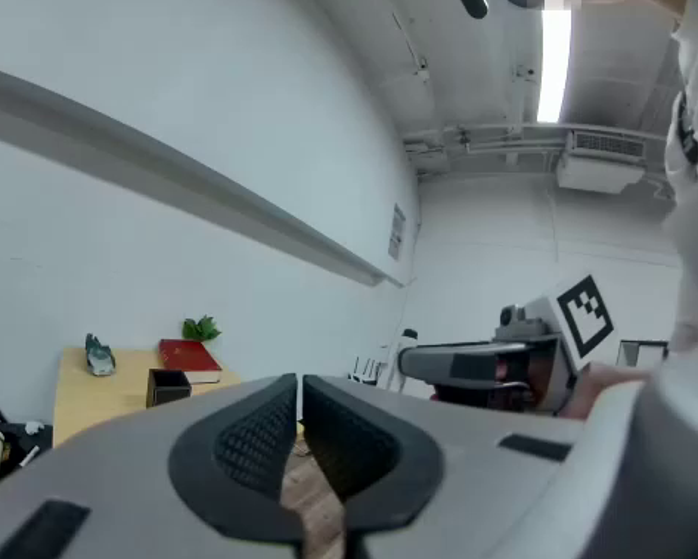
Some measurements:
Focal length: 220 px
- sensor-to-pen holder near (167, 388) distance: 37 cm
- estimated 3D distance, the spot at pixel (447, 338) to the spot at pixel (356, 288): 138 cm
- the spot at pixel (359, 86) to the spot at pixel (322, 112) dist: 77 cm
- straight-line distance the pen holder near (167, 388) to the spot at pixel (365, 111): 221 cm
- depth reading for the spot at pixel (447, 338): 264 cm
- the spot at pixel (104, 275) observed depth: 49 cm
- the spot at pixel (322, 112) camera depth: 117 cm
